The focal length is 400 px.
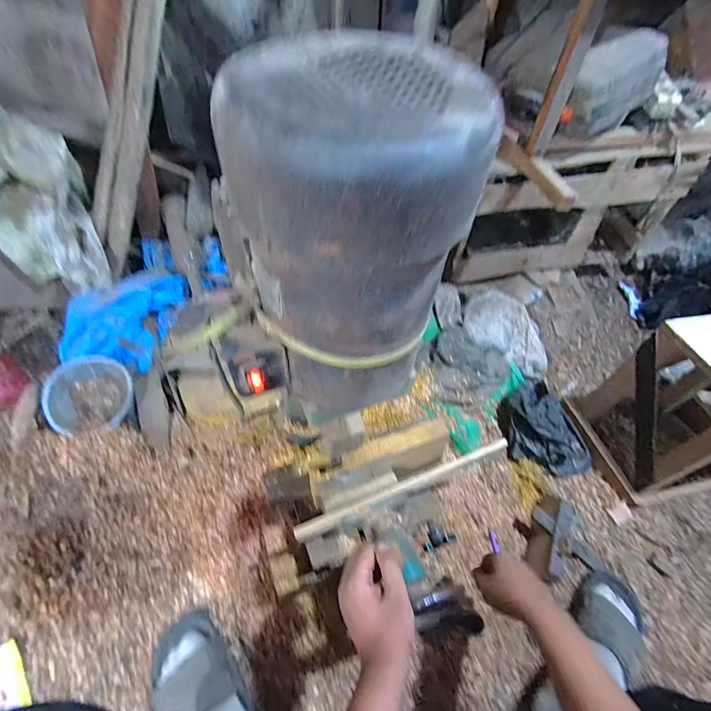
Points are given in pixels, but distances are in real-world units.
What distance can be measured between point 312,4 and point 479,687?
1573mm

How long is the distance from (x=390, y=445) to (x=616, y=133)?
903 millimetres

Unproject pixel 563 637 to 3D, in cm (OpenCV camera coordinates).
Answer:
(23.6, 32.0, 45.4)

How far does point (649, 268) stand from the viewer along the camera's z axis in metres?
1.375

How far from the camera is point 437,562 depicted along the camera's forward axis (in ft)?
2.373

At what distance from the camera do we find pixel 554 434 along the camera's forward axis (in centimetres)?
82.8

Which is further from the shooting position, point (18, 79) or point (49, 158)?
point (18, 79)

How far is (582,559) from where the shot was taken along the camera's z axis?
29.36 inches

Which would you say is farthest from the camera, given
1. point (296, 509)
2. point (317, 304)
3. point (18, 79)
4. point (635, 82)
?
point (18, 79)

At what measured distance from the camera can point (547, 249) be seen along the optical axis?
3.878 ft

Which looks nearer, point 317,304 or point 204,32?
point 317,304

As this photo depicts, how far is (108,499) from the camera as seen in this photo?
2.697 feet

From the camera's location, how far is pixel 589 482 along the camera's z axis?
874mm

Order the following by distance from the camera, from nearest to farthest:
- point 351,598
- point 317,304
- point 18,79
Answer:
point 317,304
point 351,598
point 18,79

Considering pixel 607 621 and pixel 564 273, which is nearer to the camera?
pixel 607 621

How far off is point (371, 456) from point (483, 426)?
1.446 feet

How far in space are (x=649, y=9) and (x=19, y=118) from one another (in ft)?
5.782

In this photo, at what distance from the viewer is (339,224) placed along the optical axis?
0.165 meters

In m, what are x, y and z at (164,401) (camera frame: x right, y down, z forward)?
(-0.430, 0.104, 0.899)

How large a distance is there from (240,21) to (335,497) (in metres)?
1.243

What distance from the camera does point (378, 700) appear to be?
390 mm

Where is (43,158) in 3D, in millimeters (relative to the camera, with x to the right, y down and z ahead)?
(-735, -465, 943)

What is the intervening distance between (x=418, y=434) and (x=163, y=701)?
56.2cm
